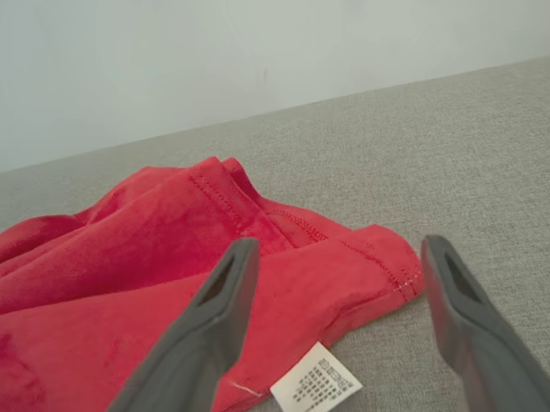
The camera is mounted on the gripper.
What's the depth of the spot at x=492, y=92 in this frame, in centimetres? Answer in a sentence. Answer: I'd estimate 33 centimeters.
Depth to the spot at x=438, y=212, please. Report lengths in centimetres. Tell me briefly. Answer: About 22 centimeters from the camera.
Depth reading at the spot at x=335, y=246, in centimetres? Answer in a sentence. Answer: It's roughly 20 centimeters from the lens.
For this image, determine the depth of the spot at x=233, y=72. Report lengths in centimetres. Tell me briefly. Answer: Roughly 62 centimeters from the viewpoint.
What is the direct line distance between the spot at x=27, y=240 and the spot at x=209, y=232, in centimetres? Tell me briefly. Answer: 11 centimeters or so.
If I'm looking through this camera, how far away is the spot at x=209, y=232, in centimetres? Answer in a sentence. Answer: The spot at x=209, y=232 sits about 24 centimeters away.
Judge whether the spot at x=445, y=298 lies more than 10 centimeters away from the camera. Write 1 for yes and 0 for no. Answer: 0
